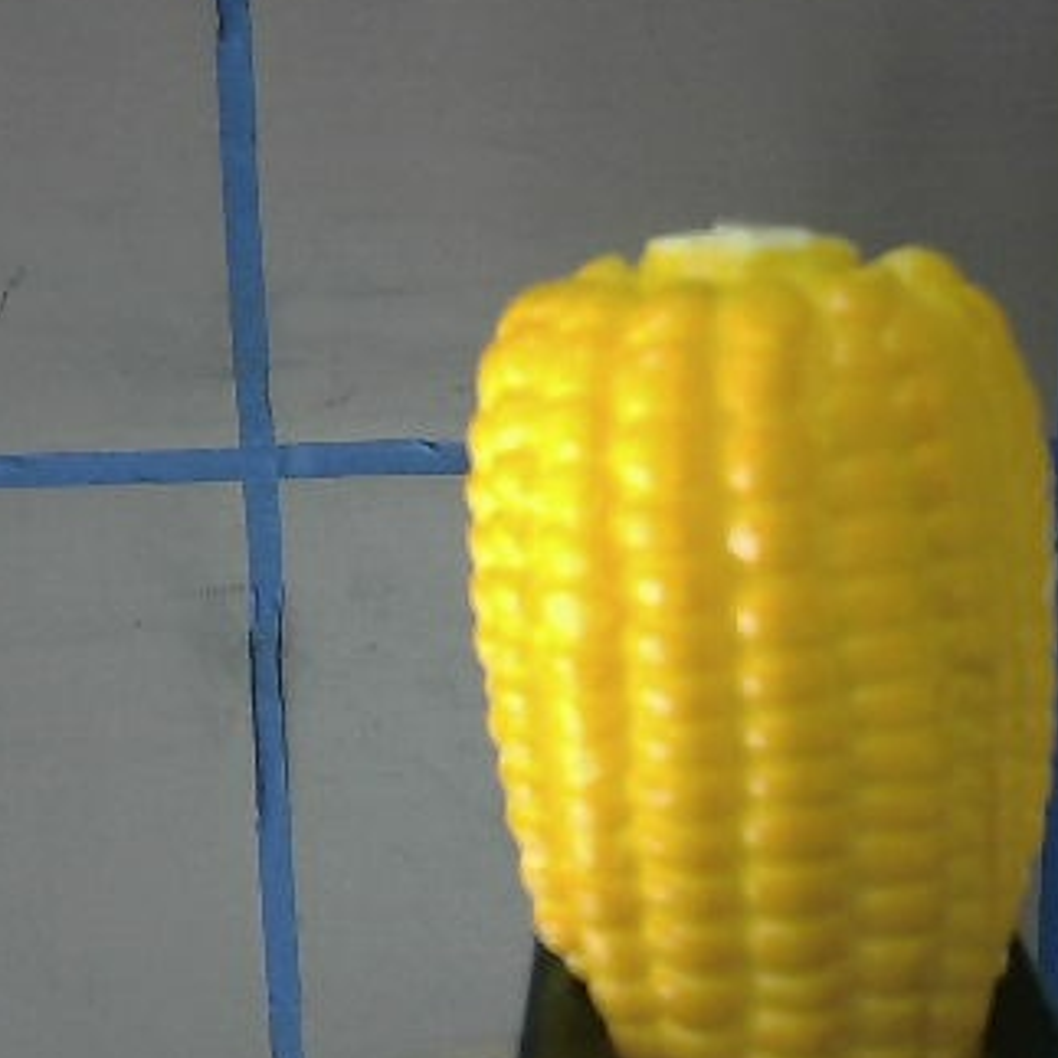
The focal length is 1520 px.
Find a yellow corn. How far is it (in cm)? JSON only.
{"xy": [758, 486], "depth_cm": 11.4}
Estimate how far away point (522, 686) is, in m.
0.126
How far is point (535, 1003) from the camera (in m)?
0.132
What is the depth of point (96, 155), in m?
0.430
